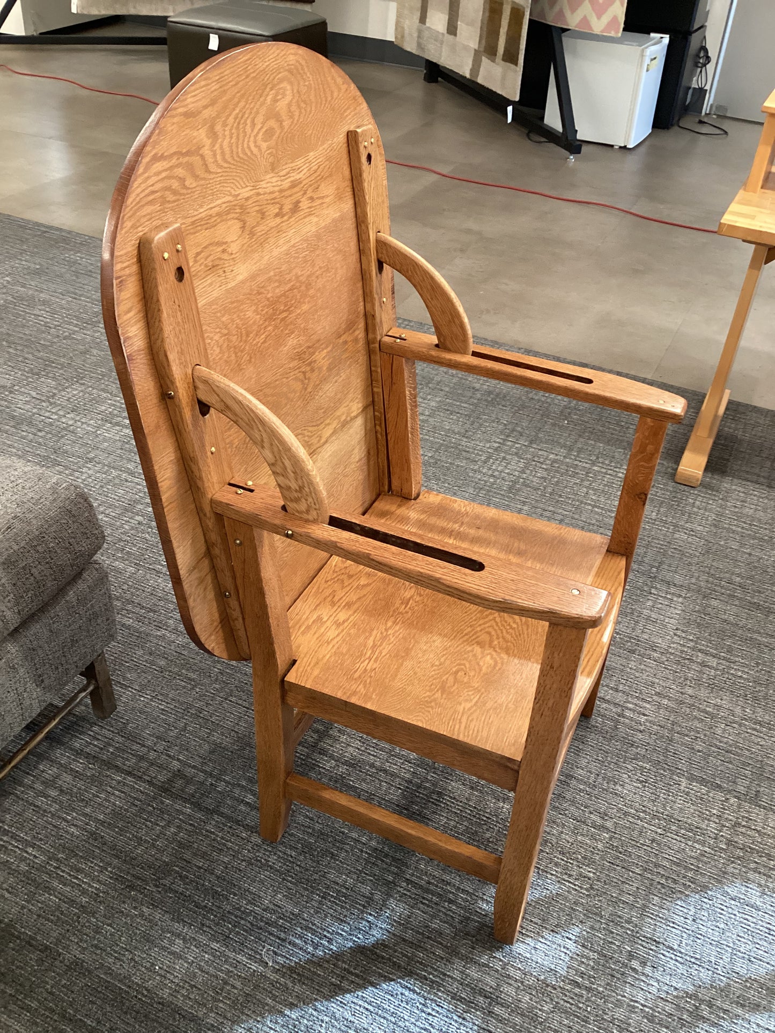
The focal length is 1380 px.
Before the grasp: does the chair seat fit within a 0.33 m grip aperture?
no
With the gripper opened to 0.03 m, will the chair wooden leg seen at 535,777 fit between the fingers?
no
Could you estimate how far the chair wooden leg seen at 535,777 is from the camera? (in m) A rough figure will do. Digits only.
1.8
